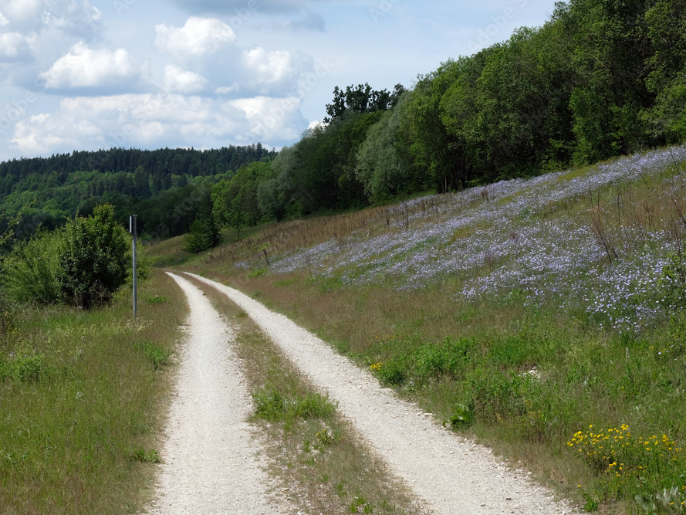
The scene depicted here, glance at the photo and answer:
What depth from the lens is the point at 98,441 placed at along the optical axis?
25.4 ft

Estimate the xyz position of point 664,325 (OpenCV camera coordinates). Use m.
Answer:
(5.31, 1.12, 9.40)

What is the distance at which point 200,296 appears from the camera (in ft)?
98.8

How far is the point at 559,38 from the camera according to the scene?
41.2 m

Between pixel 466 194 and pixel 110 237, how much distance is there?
72.0ft

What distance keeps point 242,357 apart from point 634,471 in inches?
394

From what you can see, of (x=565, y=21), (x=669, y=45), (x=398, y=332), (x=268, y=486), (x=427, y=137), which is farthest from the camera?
(x=427, y=137)

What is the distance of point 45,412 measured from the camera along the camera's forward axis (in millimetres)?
8864

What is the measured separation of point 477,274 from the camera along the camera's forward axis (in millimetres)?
16799

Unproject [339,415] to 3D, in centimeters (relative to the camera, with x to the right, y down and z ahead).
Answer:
(-6, 258, 924)

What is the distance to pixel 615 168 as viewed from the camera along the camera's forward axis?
23.8 m

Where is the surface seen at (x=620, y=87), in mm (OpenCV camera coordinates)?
(17078, -10439, 34963)

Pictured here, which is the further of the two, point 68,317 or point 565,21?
point 565,21

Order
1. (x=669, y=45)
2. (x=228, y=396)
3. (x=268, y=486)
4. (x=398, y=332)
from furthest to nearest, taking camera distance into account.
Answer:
(x=669, y=45) > (x=398, y=332) > (x=228, y=396) > (x=268, y=486)

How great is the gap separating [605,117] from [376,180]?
33.6 metres

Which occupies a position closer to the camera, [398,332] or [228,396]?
[228,396]

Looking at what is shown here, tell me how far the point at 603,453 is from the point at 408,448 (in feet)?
8.07

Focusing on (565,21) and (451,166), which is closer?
(565,21)

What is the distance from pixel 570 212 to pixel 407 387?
38.3 feet

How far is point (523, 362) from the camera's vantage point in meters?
10.2

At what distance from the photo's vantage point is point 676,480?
5.43 m

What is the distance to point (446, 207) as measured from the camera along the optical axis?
1344 inches

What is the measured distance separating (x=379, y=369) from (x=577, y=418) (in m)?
4.91
